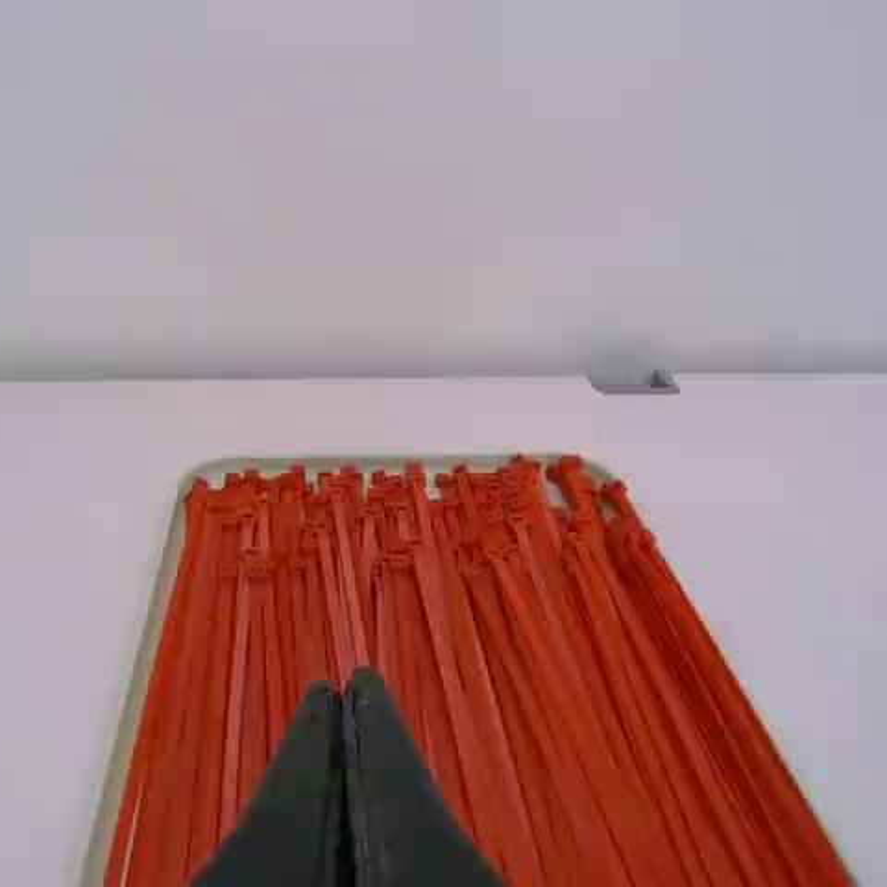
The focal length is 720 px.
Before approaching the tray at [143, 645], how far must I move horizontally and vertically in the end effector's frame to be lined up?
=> Move 9.2cm to the left and 15.5cm down.
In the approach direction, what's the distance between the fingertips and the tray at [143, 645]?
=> 19.0cm more.
